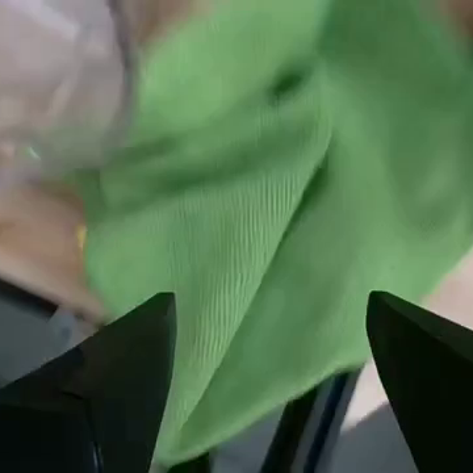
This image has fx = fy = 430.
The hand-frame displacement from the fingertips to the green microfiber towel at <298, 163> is 1.9 cm right, 1.7 cm up and 11.2 cm forward.
